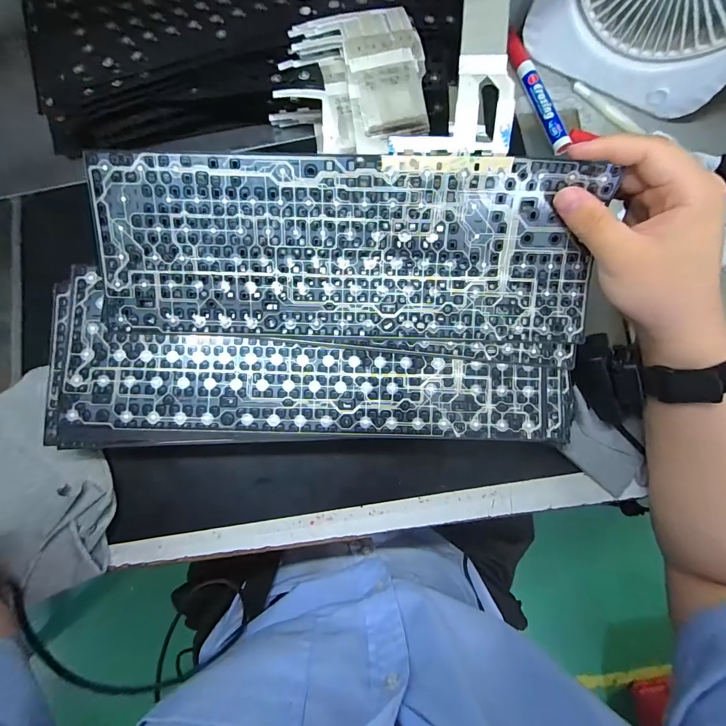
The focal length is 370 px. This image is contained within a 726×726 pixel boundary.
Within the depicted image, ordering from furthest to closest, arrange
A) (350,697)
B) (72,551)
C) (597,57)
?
(597,57) → (72,551) → (350,697)

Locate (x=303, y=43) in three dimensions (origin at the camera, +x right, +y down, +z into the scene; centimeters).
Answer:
(-4.8, -25.8, 29.5)

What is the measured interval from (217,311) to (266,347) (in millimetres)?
44

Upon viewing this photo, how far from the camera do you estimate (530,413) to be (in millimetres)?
264

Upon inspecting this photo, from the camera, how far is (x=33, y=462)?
0.29 meters

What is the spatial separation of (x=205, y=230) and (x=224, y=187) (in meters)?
0.03

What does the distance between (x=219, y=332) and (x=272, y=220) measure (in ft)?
0.29

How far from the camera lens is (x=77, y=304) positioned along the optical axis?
27.0 cm

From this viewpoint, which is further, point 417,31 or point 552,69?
point 552,69

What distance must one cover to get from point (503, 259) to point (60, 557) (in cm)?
39.9

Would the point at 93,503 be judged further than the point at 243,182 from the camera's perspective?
Yes

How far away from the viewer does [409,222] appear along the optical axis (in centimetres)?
24.9

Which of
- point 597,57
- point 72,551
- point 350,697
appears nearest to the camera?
point 350,697

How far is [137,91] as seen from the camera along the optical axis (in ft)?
0.99

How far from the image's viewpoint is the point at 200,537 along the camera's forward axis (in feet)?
0.97

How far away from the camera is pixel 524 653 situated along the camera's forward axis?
266 mm

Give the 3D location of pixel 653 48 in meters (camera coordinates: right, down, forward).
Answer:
(0.265, -0.286, 0.333)

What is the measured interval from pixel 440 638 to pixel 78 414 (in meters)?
0.30

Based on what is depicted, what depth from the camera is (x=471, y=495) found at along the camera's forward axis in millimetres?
311

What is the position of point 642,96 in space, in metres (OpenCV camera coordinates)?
(0.279, -0.266, 0.366)

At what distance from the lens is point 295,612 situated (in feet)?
1.07

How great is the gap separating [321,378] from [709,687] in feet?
1.03

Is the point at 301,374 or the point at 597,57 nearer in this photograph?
the point at 301,374
